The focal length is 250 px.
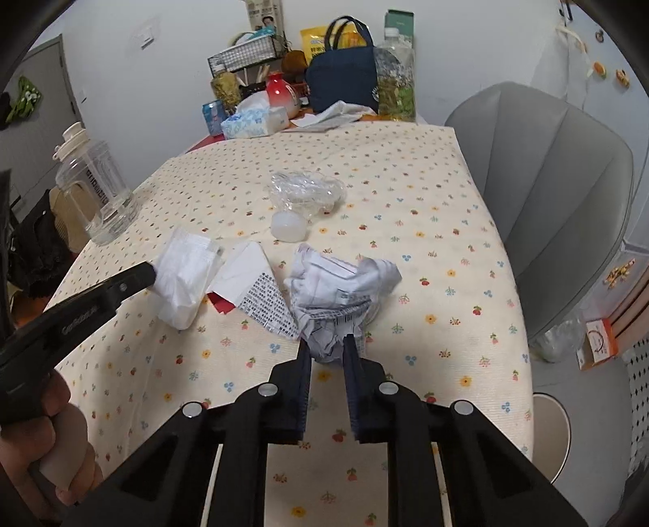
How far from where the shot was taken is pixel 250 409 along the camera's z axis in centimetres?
6.6

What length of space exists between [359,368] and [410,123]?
1.626 feet

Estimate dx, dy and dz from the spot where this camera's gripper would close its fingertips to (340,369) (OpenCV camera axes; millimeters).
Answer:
(9, 20, 17)

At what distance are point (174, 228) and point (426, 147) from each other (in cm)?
40.3

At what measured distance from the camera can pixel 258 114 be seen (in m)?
0.434

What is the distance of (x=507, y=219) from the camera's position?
1.444 feet

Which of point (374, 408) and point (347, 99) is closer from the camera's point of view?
point (374, 408)

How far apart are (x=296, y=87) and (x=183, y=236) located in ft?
2.414

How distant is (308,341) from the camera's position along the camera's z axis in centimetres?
12.0

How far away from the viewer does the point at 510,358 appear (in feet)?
0.418

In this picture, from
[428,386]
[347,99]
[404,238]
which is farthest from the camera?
[347,99]

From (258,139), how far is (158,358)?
47.4cm

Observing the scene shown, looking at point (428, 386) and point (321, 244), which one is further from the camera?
point (321, 244)

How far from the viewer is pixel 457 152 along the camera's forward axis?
348 mm

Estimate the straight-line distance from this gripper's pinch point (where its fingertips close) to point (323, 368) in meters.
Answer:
0.027

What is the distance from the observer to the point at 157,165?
3.372 ft

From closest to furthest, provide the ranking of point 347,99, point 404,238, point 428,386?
point 428,386 → point 404,238 → point 347,99

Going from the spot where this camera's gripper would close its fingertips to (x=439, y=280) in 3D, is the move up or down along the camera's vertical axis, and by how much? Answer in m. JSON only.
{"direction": "up", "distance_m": 0.034}

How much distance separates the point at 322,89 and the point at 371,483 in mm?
693

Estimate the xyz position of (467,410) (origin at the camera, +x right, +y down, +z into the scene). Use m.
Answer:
(0.045, 0.042, 0.061)

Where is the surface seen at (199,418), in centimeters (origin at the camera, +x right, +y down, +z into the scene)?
(-3.8, 4.3, 6.0)

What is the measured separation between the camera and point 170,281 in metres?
0.168

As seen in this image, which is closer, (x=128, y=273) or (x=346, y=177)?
(x=128, y=273)

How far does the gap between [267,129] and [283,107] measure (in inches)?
3.29

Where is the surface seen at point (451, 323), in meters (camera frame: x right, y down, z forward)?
(0.088, 0.031, 0.154)

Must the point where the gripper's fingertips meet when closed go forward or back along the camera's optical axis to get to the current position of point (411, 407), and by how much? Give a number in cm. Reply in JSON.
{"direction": "back", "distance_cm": 6.3}

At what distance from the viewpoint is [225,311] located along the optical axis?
18.5cm
